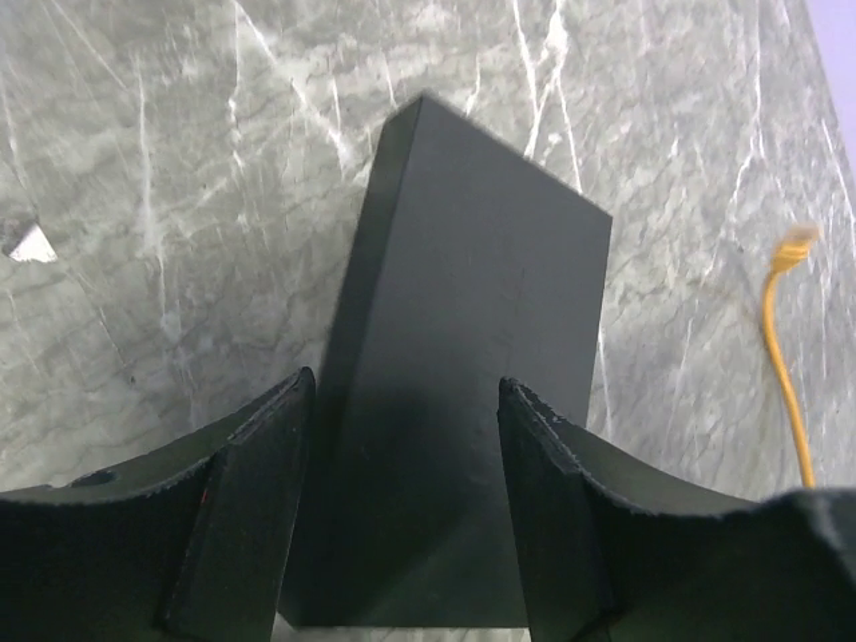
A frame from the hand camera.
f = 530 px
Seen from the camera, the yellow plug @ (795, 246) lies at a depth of 390 mm.
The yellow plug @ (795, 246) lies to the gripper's right.
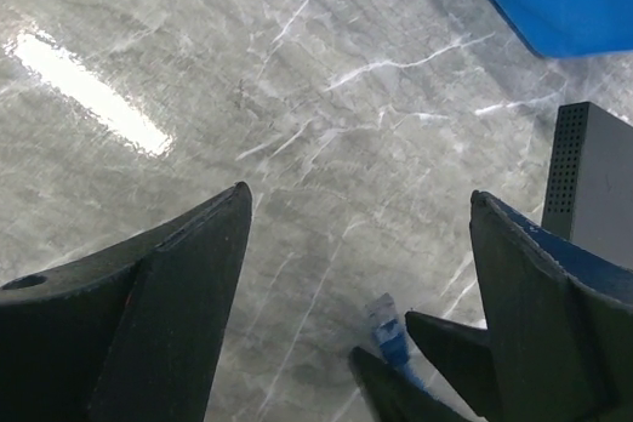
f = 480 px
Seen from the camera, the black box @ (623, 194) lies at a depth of 330 mm.
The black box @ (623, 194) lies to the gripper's right.
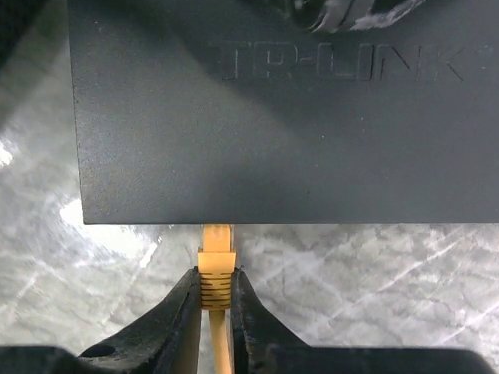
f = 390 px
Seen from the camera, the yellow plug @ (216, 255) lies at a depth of 138 mm.
